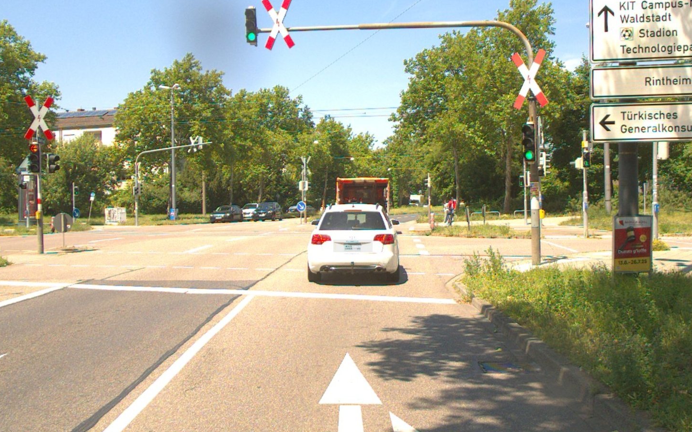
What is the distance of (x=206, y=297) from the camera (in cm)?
1240

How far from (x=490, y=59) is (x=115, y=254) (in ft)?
122

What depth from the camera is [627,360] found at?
5.72m

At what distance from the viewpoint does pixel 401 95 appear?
64.6 metres

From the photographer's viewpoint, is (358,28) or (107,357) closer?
(107,357)

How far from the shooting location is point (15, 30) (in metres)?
63.1

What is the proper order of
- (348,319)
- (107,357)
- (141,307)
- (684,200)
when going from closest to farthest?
(107,357)
(348,319)
(141,307)
(684,200)

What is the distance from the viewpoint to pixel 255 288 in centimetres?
1380

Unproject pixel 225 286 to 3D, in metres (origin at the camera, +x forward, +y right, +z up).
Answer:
(14.06, -2.17, -1.21)

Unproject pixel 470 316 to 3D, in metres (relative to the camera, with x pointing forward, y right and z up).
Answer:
(10.32, 1.66, -1.28)

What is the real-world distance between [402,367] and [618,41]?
24.5 ft

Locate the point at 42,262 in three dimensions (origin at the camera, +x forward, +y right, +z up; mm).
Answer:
(20145, -7841, -1142)

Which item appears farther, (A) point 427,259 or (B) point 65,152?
(B) point 65,152

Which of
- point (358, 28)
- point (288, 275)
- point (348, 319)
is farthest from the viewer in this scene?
point (358, 28)

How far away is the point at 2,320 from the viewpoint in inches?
398

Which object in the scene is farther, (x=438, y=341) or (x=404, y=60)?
(x=404, y=60)

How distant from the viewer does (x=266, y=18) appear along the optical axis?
19.5 metres

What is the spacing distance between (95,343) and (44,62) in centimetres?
6190

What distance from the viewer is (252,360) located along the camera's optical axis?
298 inches

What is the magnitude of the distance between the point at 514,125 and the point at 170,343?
49239mm

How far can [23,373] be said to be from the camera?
699 cm

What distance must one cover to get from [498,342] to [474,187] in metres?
61.0

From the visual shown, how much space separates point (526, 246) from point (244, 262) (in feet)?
27.9
